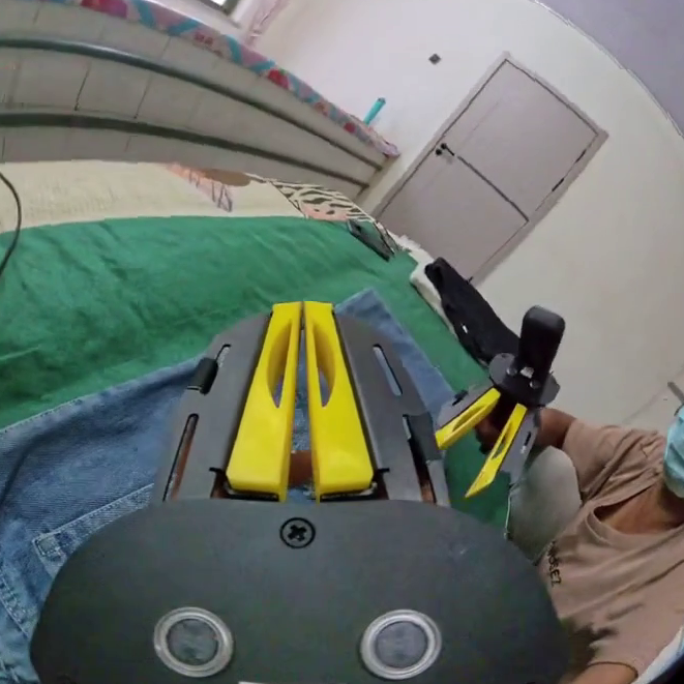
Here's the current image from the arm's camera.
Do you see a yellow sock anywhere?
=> No.
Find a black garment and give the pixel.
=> column 469, row 306
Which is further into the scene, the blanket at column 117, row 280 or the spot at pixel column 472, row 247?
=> The spot at pixel column 472, row 247.
